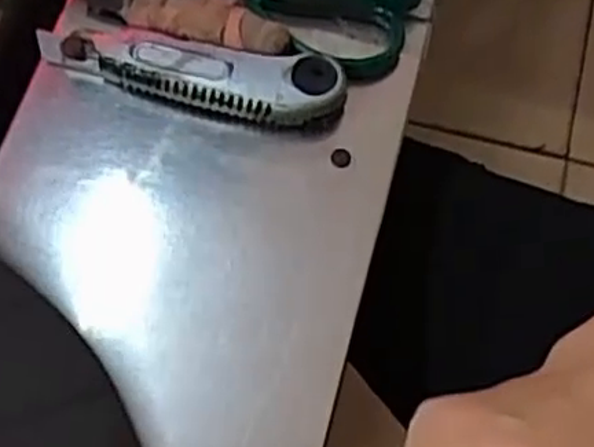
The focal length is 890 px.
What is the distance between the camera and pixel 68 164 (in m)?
0.45

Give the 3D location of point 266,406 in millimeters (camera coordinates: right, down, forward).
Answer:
(-14, 83, 401)

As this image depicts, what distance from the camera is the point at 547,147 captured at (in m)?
1.47

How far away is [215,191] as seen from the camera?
1.478 feet

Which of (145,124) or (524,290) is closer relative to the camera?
(145,124)

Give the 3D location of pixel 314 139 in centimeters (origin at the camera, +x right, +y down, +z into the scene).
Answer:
(0.9, -4.4, 47.2)

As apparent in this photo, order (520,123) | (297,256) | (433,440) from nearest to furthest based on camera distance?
(433,440) → (297,256) → (520,123)

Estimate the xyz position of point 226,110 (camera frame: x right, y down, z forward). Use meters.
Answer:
(-0.036, -0.057, 0.460)

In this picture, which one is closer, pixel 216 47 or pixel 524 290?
pixel 216 47

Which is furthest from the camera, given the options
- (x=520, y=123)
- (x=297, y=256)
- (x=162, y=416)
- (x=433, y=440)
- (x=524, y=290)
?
(x=520, y=123)

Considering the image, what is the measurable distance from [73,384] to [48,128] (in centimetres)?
25.1

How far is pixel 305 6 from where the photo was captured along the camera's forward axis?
1.652 feet

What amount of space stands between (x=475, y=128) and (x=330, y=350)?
109.2cm

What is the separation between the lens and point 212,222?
0.44 m

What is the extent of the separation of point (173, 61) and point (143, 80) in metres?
0.02

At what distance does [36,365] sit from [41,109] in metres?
0.26

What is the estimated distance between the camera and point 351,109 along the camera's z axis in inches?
18.83

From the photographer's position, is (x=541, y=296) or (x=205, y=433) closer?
(x=205, y=433)

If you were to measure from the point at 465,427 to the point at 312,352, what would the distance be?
150 millimetres

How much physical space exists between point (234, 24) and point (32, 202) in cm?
13.6

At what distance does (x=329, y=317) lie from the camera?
1.395ft

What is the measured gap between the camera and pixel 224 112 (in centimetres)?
46.1

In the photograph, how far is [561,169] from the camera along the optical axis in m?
1.44
